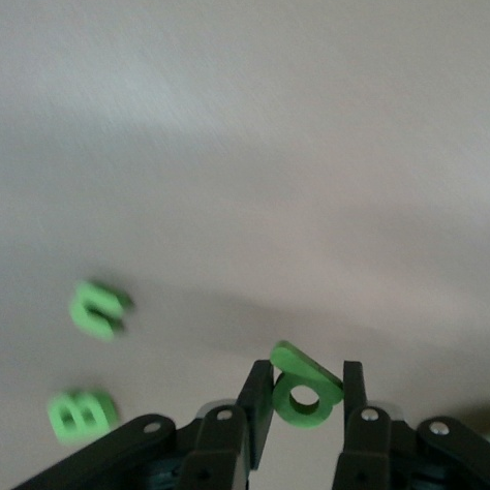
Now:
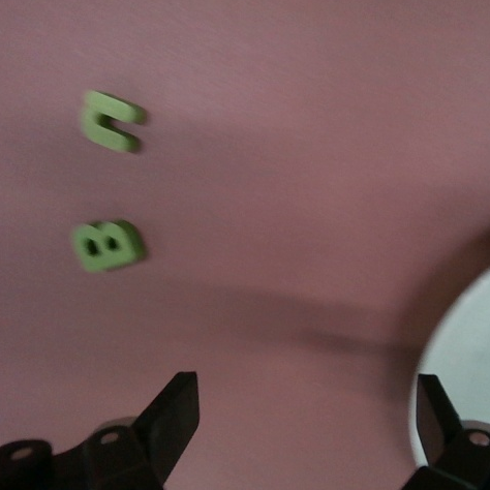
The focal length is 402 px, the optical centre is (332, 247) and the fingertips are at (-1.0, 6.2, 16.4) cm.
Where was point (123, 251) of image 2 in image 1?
[98, 425]
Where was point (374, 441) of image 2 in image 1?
out of view
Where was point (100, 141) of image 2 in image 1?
[87, 326]
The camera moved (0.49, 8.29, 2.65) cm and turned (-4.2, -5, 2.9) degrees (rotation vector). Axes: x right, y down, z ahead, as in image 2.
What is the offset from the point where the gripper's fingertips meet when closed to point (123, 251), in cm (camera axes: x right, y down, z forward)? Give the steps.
In image 1: (98, 425)
Lens distortion: small
Without the rotation = (98, 425) rotated by (4.2, 5, -2.9) degrees = (156, 394)
Parallax in y = 394 − 251 = 143 px
Pixels from centre = 394 − 247 = 147 px
Depth = (focal length × move down − pixels from centre × move ahead) / parallax = (402 × 8.29 − 147 × 2.65) / 143 = (3332.58 − 389.55) / 143 = 2943.03 / 143 = 20.6 cm
Right of the camera = (x − centre x) × depth / focal length = (123 − 332) × 20.6 / 402 = -10.7 cm
Down from the camera = (y − centre y) × depth / focal length = (251 − 247) × 20.6 / 402 = 0.2 cm
Offset = (right, down, depth) − fingertips = (-10.7, 0.2, 20.6) − (-1.0, 6.2, 16.4) = (-9.7, -6.0, 4.2) cm
Between the fingers? no
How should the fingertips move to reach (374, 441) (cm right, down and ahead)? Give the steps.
In image 1: out of view, so can't triangulate
Depth ≈ 22.7 cm
Right of the camera = (x − centre x) × depth / focal length = (374 − 332) × 22.7 / 402 = 2.4 cm
Down from the camera = (y − centre y) × depth / focal length = (441 − 247) × 22.7 / 402 = 11.0 cm
Offset = (right, down, depth) − fingertips = (2.4, 11.0, 22.7) − (-1.0, 6.2, 16.4) = (3.4, 4.8, 6.3) cm
Between the fingers? no
